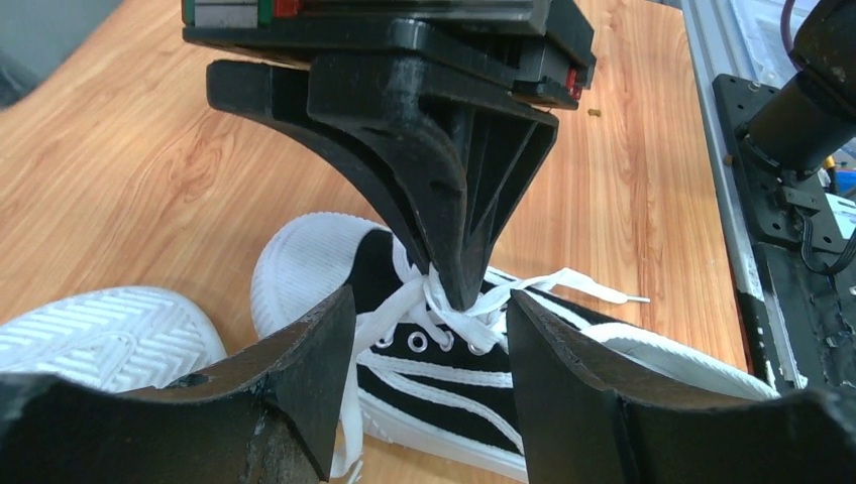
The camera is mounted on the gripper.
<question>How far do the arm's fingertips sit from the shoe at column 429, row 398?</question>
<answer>Approx. 5.6 cm.</answer>
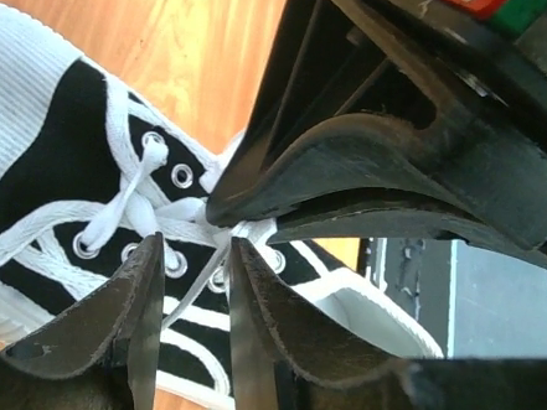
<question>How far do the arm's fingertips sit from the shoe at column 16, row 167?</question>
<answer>Approx. 5.9 cm.</answer>
